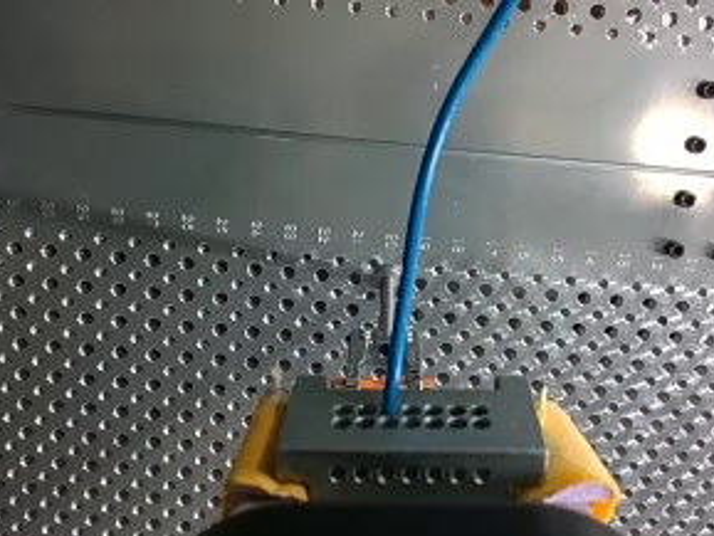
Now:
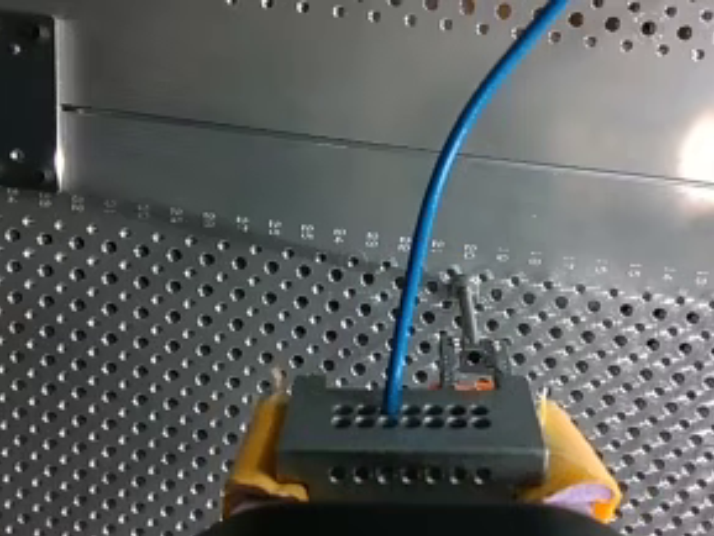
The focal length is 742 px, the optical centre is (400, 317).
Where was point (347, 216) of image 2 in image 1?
[263, 208]
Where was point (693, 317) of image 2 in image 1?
[617, 300]
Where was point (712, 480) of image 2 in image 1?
[644, 462]
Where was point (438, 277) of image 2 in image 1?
[360, 268]
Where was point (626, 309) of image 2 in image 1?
[551, 295]
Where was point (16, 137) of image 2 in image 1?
out of view
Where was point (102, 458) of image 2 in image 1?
[20, 467]
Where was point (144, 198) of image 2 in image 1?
[49, 196]
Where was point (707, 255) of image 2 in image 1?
[630, 237]
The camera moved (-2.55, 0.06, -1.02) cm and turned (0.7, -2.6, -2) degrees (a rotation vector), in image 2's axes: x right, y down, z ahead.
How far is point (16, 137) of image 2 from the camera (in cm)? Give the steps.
Same point in image 1: out of view, so can't triangulate
Depth by eye ≈ 43.7 cm
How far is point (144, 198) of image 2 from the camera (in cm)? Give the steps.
Same point in image 1: (49, 196)
Lens distortion: small
Corrected for the turn = (49, 196) rotated by (-0.7, 2.6, 2) degrees = (94, 196)
Parallax in x = 94 − 144 = -50 px
Pixels from centre = 94 − 400 = -306 px
Depth = (focal length × move right − pixels from centre × move ahead) / parallax = (742 × (-2.55) − (-306) × (-1.02)) / (-50) = (-1892.1 − 312.12) / (-50) = -2204.22 / (-50) = 44.1 cm
